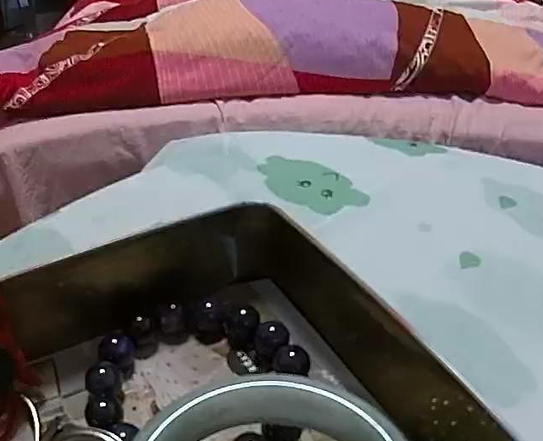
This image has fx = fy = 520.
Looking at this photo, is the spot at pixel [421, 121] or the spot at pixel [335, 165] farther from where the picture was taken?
The spot at pixel [421, 121]
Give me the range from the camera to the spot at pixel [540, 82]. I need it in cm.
86.7 centimeters
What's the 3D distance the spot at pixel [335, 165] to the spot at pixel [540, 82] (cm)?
76.7 centimeters
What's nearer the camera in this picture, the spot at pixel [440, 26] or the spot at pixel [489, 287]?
The spot at pixel [489, 287]
